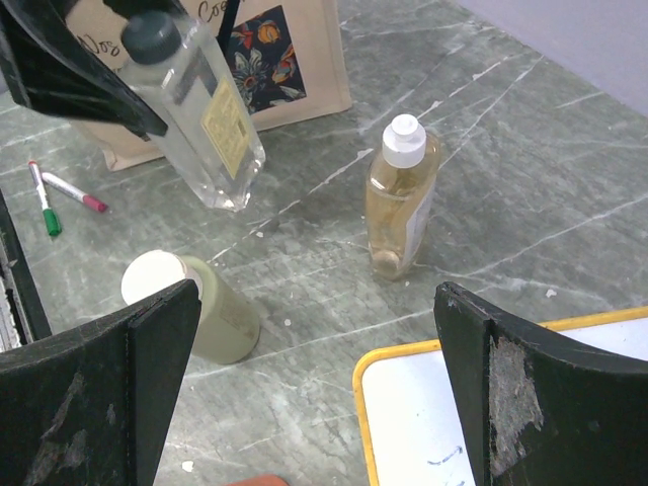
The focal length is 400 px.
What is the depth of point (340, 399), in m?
0.376
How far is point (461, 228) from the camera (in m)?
0.438
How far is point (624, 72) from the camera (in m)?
0.465
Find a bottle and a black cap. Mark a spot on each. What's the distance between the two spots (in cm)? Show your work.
Bottle: pixel (401, 177), depth: about 29.1 cm
Black cap: pixel (152, 39), depth: about 24.3 cm
Offset in the image plane: about 18.0 cm
Depth offset = 29.1 - 24.3 = 4.8 cm
Distance = sqrt(offset in the image plane^2 + depth offset^2) = sqrt(18.0^2 + 4.8^2) = 18.6 cm
